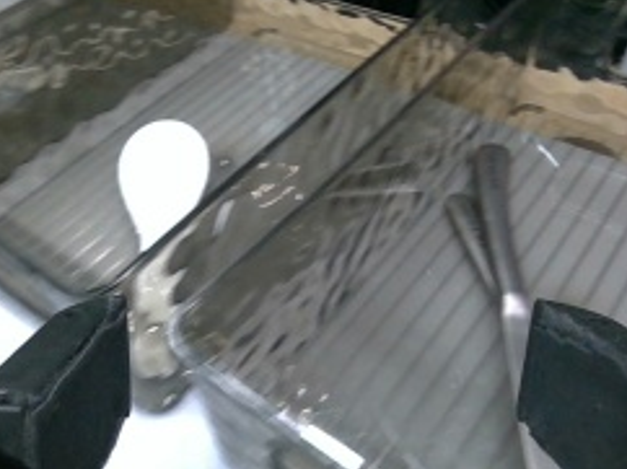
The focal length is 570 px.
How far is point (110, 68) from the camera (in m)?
0.318
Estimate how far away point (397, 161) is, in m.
0.215
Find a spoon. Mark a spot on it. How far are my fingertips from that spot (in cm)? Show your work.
Where the fingertips would meet: at (313, 320), depth ≈ 11.2 cm
Spoon: at (164, 154), depth ≈ 27.8 cm
Forward = object depth - fingertip depth = 27.8 - 11.2 = 16.6 cm
Right of the fingertips ≈ -6.0 cm
Down from the fingertips ≈ -7.2 cm
Distance = √(forward² + right² + down²) = √(16.6² + (-6.0)² + (-7.2)²) = 19.1 cm
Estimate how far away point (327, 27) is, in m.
0.345
